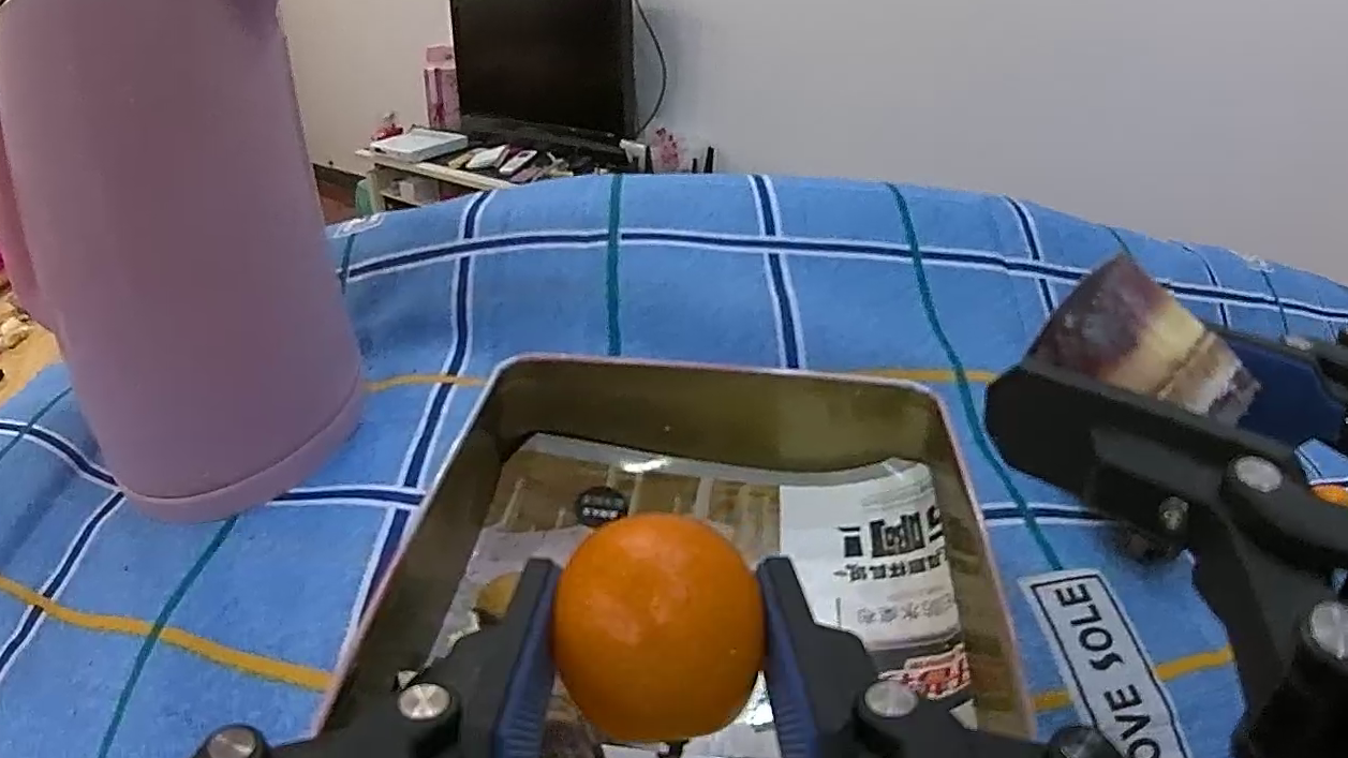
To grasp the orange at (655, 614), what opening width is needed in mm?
34

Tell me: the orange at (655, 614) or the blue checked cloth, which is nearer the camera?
orange

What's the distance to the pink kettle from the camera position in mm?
142

